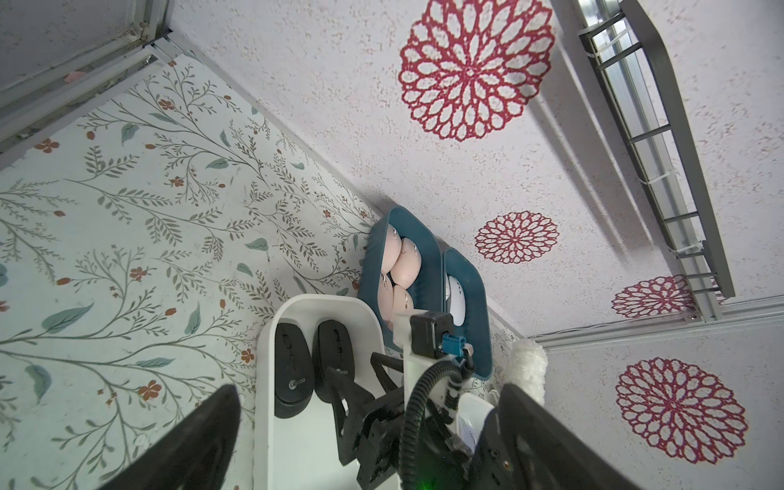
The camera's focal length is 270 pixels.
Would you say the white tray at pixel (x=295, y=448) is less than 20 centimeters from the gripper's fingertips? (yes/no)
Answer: No.
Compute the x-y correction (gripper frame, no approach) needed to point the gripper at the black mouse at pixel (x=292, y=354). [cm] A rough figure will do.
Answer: 9 to the left; 17 down
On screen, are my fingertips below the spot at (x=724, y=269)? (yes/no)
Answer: Yes.
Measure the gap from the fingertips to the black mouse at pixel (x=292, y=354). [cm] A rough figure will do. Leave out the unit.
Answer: 26
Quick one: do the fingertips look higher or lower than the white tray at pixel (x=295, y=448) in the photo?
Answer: Higher.
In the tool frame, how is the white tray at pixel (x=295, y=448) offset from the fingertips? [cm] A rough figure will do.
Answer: 9 to the left; 25 down; 12 forward
